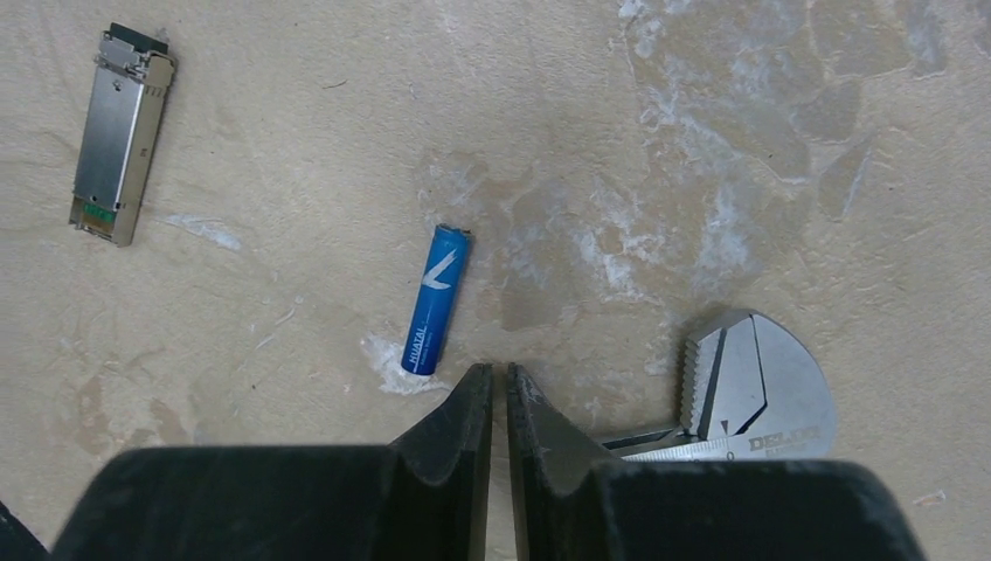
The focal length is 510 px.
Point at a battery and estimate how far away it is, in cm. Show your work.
Location: (452, 242)
Endpoints: (416, 373), (455, 228)
Size in pixels = sqrt((455 - 416)**2 + (373 - 228)**2) = 150 px
True size ~ 4.3 cm
Distance from the camera = focal length * true size / size in pixels = 510 * 4.3 / 150 = 14.6 cm
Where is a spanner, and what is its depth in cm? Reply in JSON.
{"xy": [759, 411], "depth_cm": 13.6}
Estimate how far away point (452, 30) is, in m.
0.14
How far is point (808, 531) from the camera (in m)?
0.03
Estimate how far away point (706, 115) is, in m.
0.14
